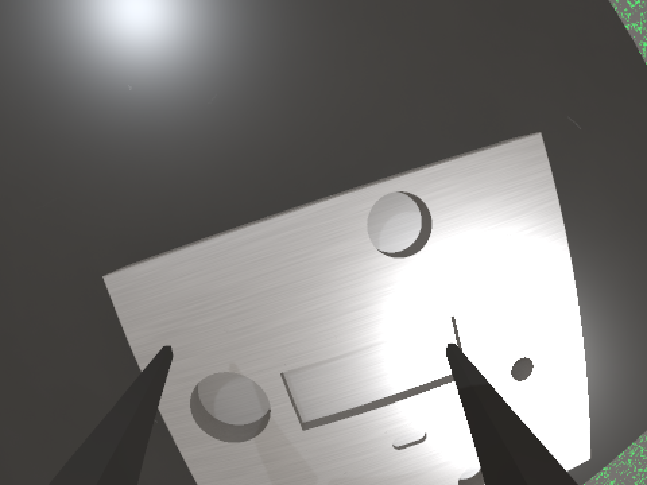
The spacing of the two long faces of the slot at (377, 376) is 0.029 m.
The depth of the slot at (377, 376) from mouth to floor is 0.007 m.
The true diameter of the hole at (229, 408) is 0.035 m.
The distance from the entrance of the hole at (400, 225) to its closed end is 0.016 m.
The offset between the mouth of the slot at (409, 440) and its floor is 0.003 m.
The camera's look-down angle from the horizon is 83°.
